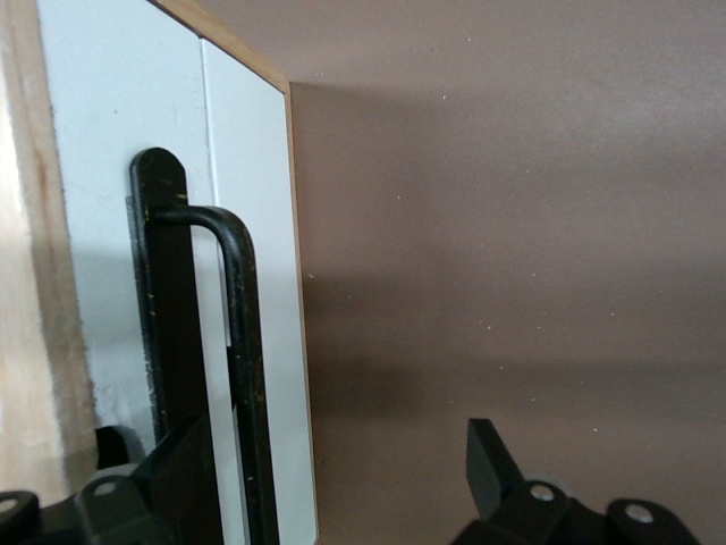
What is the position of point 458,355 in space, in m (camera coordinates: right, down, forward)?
(0.064, 0.055, 0.306)

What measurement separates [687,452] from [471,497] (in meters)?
0.14

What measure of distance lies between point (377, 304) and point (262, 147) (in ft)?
0.43

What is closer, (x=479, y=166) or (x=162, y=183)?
(x=162, y=183)

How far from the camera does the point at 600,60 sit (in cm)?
26.4

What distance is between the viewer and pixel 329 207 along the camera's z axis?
31.0 centimetres

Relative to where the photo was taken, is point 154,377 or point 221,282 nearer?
point 154,377

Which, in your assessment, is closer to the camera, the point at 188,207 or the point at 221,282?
the point at 188,207

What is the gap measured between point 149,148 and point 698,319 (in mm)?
317

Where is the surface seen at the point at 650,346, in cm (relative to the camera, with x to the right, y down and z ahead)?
(18.3, 4.5, 28.1)

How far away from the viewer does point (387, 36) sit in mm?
287

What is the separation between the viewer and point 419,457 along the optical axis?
32.2cm

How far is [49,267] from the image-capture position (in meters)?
0.12

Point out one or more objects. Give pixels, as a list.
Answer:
- black wire handle (234,341)

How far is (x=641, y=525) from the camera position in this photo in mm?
92

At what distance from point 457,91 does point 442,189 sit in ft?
0.20

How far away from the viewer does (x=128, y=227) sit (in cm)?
15.0

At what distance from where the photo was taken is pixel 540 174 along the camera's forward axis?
0.28m
